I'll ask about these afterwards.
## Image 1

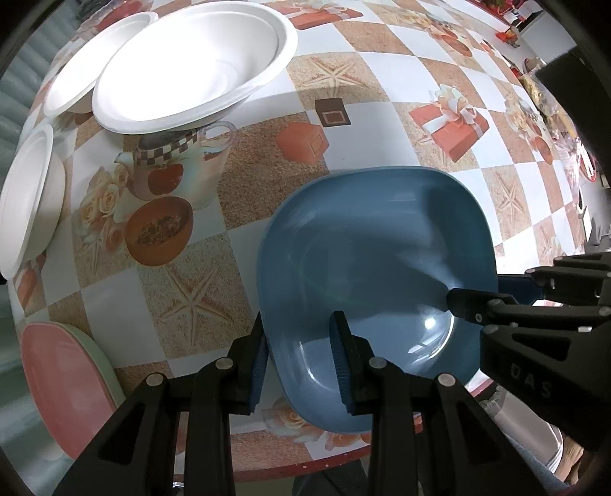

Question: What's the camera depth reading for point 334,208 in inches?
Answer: roughly 4.9 inches

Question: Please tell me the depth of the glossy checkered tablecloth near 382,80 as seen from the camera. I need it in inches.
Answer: roughly 5.8 inches

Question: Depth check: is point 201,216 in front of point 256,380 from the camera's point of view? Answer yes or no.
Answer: no

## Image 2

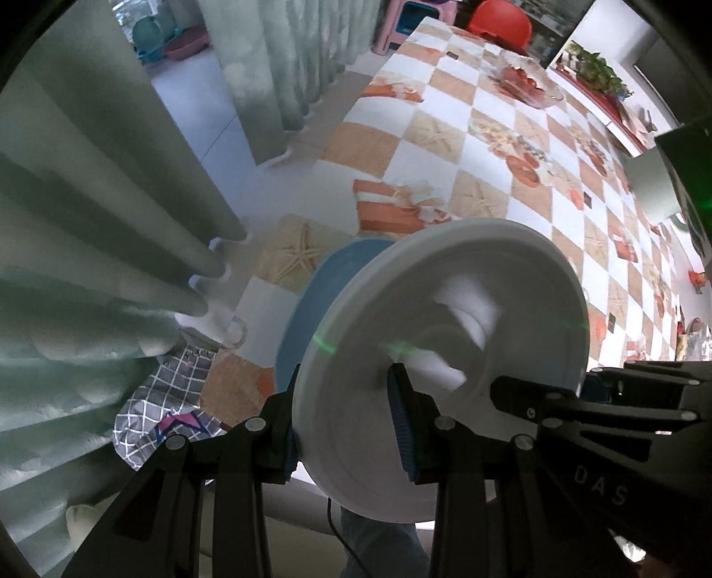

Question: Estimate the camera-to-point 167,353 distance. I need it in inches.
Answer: roughly 24.0 inches

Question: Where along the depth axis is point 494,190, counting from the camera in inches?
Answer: roughly 9.6 inches

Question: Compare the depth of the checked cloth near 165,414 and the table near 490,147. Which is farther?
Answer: the checked cloth

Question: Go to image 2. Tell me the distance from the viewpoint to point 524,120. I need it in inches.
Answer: roughly 10.7 inches

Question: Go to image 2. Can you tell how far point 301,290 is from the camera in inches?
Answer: roughly 8.4 inches

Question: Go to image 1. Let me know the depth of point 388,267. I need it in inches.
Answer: roughly 5.2 inches

